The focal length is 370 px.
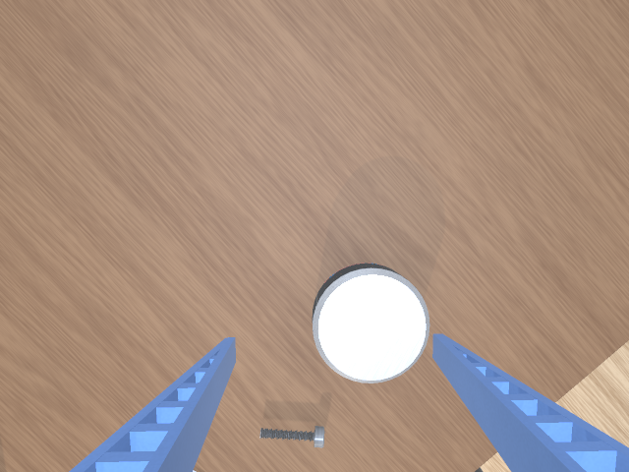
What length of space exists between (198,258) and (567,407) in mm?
1093

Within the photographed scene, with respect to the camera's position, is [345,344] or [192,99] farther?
[192,99]

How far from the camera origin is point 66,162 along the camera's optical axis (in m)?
0.286

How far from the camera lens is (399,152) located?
11.34 inches

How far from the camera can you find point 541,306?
0.298 m

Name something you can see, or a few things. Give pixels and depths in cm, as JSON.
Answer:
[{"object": "bolt", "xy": [297, 435], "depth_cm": 29.3}, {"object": "can", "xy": [370, 323], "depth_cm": 26.2}]

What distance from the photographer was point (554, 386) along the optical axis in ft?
0.994

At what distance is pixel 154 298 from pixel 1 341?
12.8cm

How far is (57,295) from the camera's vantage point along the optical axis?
0.962ft

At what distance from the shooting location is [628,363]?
0.952 meters

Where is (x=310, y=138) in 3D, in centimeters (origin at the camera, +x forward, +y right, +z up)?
(28.7, -0.3, 7.6)

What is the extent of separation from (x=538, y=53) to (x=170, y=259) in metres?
0.328

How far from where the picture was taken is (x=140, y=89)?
0.927 feet

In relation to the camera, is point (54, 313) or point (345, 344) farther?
point (54, 313)

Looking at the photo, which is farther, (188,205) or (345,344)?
(188,205)

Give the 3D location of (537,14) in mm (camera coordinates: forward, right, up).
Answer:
(282, 170, 170)

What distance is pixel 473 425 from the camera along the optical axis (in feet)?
0.999

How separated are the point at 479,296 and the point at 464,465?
14.3 centimetres
